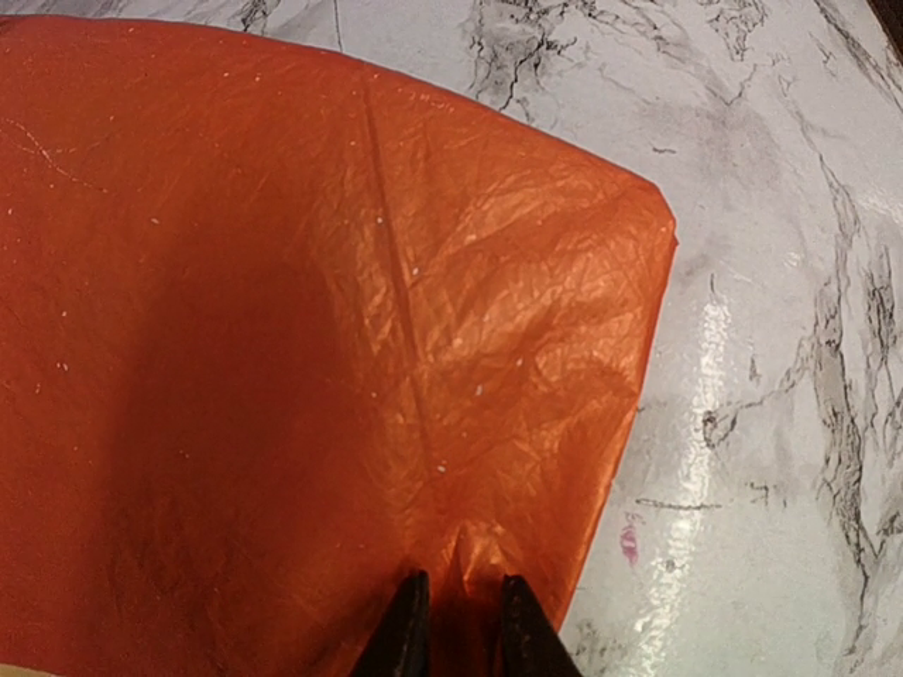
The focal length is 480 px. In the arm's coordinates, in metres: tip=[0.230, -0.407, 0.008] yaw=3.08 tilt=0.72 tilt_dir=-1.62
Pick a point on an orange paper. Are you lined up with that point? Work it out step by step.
Orange paper: pixel (328, 313)
Going straight down, the gripper lands at: (464, 595)
Offset right in the picture ≈ -0.032 m
Offset up in the picture ≈ 0.065 m
Picture right, in the arm's axes = (cos(yaw), sin(yaw)) = (cos(3.08), sin(3.08)) = (-0.998, 0.062)
Picture up, in the arm's axes = (-sin(yaw), cos(yaw)) = (-0.062, -0.998)
Move = offset right × picture right + offset up × picture up = -0.032 × (-0.998, 0.062) + 0.065 × (-0.062, -0.998) = (0.028, -0.067) m
Goal = tip + move = (0.230, -0.407) + (0.028, -0.067) = (0.258, -0.474) m
Length of the move = √(0.028² + (-0.067)²) = 0.073 m
Lined up (within 0.02 m)? 0.073 ≥ 0.02, so no
